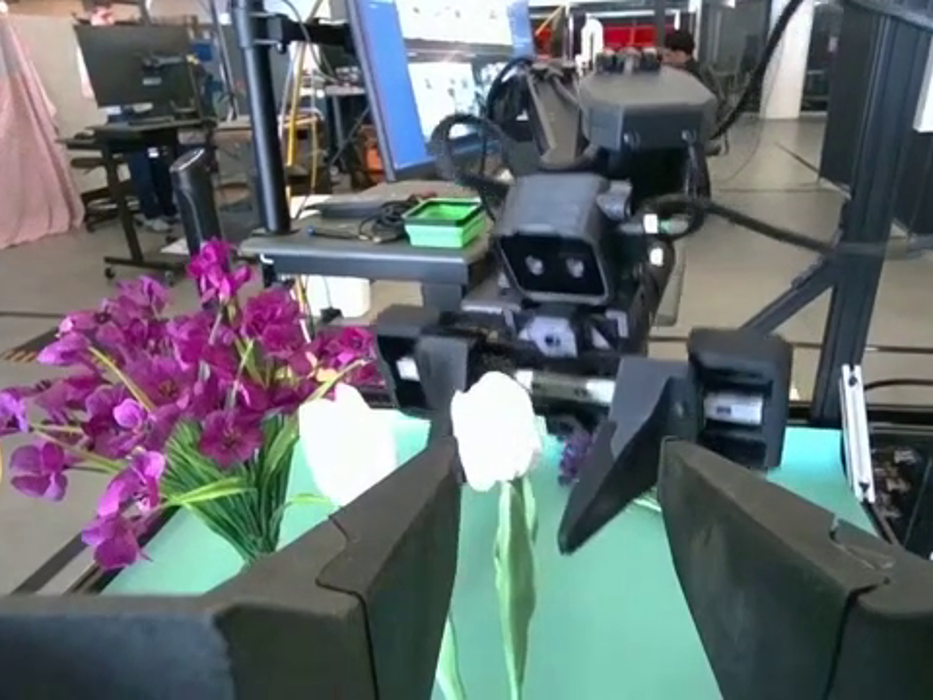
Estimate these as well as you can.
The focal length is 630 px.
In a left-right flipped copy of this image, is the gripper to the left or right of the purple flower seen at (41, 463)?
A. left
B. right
A
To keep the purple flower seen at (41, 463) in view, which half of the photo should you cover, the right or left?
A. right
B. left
A
